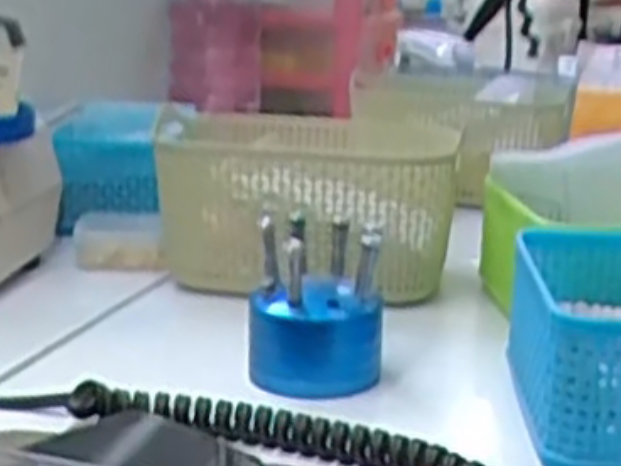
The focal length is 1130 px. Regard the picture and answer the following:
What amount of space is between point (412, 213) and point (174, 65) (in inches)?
20.88

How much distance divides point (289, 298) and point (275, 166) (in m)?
0.118

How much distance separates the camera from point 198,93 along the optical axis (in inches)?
42.59

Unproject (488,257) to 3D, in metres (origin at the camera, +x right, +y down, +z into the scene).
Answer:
(0.099, 0.014, 0.625)

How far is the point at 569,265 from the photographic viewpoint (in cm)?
50.5

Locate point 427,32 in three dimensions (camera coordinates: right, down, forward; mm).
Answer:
(141, -240, 1357)

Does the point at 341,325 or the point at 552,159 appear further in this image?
the point at 552,159

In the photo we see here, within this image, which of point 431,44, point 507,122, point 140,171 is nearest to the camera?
point 140,171

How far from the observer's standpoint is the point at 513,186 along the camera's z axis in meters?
0.614

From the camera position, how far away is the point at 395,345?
1.735 feet

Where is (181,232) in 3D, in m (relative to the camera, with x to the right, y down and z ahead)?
(-0.071, 0.000, 0.637)

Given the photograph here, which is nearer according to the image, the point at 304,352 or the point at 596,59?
the point at 304,352

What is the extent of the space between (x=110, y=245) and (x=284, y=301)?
0.710ft

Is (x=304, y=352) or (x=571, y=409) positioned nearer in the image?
(x=571, y=409)

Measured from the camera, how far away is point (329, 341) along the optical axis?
1.558 ft

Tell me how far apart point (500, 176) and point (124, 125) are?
0.310 metres

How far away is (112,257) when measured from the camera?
2.175 ft

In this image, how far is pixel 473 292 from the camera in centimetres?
62.7

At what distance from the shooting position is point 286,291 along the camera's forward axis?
1.561 ft

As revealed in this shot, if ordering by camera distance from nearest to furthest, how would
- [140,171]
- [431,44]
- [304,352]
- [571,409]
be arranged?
1. [571,409]
2. [304,352]
3. [140,171]
4. [431,44]

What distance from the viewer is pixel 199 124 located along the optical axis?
72.6cm

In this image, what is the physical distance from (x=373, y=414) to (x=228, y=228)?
0.542 ft

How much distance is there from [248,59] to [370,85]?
0.776 ft
